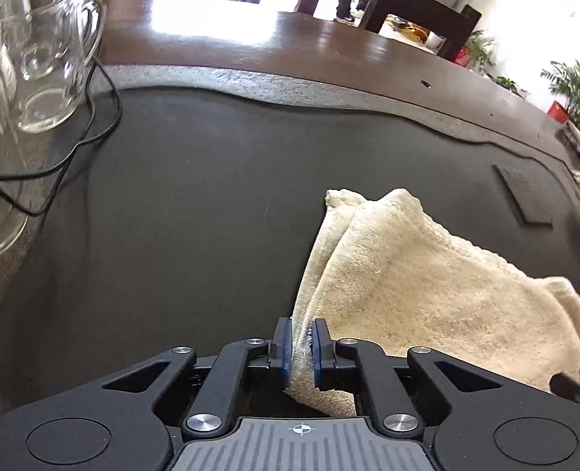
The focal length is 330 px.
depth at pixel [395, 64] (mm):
429
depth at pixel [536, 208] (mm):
363
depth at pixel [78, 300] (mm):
153
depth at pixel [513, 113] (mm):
537
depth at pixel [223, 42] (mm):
324
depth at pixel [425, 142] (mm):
335
